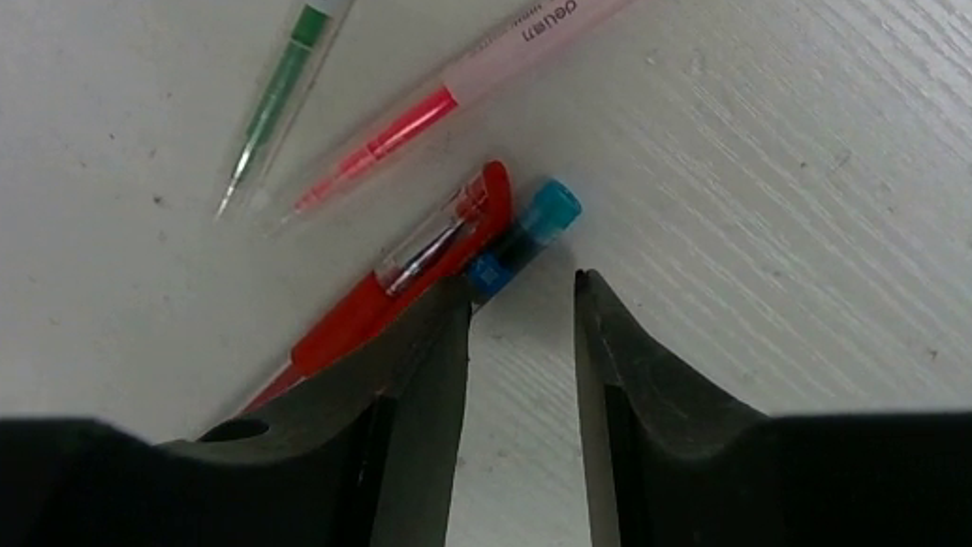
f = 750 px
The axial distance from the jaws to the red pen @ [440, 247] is 0.012 m.
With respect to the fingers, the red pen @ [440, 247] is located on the left.
